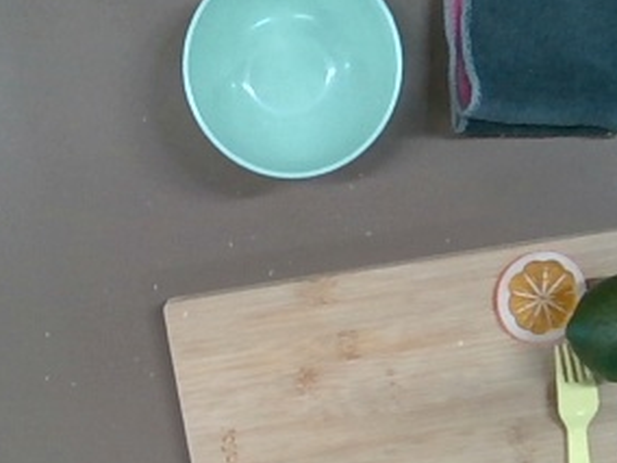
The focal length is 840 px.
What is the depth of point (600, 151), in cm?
52.4
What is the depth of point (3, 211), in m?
0.523
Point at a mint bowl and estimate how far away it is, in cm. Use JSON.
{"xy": [290, 55], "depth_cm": 49.6}
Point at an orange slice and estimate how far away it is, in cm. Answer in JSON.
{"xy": [542, 285], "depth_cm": 52.1}
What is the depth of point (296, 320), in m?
0.526
